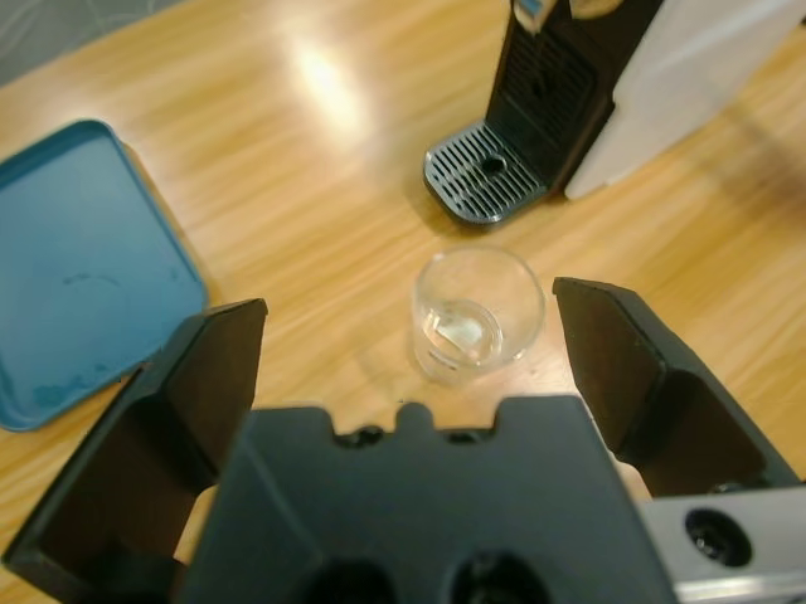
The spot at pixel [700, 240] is 0 cm above the work surface.
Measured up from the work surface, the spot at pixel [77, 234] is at 0 cm.
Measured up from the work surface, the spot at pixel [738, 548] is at 22 cm.
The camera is 27 cm above the work surface.
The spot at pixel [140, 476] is 19 cm above the work surface.
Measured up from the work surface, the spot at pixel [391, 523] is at 22 cm.
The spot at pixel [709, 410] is 20 cm above the work surface.
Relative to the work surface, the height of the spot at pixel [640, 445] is 18 cm.
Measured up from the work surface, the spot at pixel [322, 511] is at 22 cm.
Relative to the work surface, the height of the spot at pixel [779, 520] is 22 cm.
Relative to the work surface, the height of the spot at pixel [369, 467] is 22 cm.
